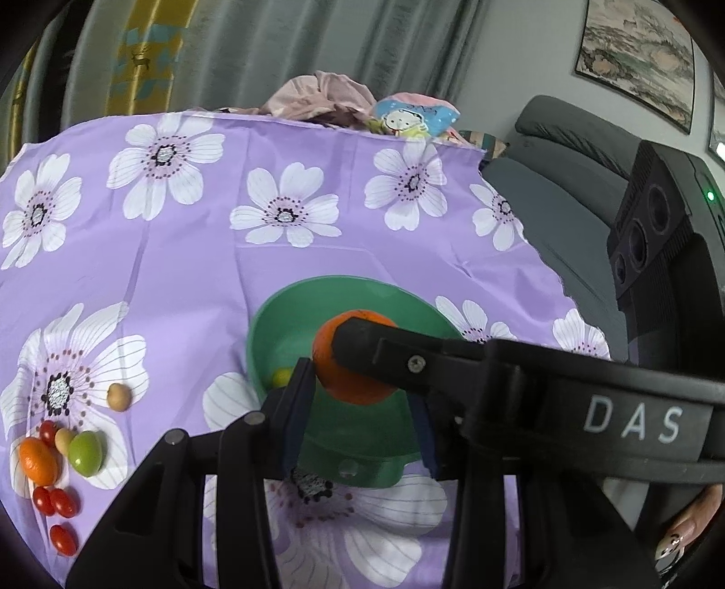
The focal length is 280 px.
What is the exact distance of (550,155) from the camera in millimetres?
683

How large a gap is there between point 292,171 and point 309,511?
591mm

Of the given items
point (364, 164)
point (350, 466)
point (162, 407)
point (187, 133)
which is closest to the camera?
point (350, 466)

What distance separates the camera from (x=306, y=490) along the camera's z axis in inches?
6.79

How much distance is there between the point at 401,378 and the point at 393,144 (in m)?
0.64

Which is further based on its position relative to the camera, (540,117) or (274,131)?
(540,117)

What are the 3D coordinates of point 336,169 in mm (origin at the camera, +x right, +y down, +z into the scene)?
(-60, -285, 577)

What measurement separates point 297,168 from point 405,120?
0.981ft

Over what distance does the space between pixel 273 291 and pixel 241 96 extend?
2.771 ft

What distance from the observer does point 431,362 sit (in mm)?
71

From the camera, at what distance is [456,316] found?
0.46 meters

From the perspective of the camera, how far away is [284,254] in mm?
441

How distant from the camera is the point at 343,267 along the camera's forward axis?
0.46 metres

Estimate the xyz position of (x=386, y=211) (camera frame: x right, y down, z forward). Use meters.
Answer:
(0.057, -0.209, 0.661)

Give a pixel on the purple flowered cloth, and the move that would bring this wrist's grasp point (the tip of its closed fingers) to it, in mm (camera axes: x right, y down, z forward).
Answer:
(204, 281), offset (-210, -55, 193)

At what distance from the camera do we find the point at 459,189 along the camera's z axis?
2.173ft

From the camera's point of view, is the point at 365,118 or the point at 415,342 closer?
the point at 415,342

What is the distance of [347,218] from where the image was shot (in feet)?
2.06
